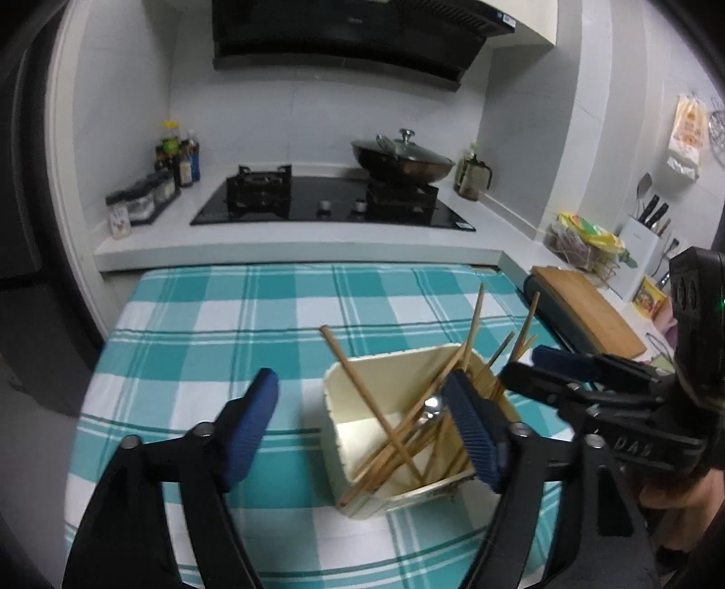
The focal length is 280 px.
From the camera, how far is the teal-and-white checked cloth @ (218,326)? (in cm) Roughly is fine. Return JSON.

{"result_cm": 41}

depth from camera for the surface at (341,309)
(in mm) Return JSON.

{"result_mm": 487}

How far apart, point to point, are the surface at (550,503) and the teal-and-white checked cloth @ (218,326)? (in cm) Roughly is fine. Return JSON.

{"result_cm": 56}

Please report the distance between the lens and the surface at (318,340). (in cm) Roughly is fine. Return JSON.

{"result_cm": 42}

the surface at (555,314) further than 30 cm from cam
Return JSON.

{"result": true}

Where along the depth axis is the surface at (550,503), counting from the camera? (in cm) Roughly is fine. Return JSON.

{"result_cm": 23}

